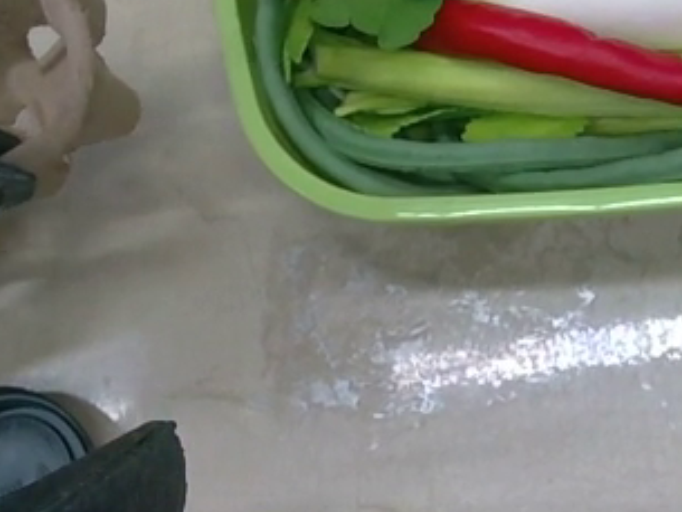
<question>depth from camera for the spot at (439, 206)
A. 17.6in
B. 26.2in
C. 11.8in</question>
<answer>C</answer>
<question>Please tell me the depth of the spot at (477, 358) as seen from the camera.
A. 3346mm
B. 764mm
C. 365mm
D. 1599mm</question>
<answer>C</answer>
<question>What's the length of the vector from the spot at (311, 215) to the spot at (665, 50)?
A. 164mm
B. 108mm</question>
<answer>A</answer>
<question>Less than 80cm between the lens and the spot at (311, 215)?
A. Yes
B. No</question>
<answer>A</answer>
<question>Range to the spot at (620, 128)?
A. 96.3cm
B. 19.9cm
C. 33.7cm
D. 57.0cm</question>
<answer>C</answer>
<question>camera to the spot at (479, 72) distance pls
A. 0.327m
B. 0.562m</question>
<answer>A</answer>
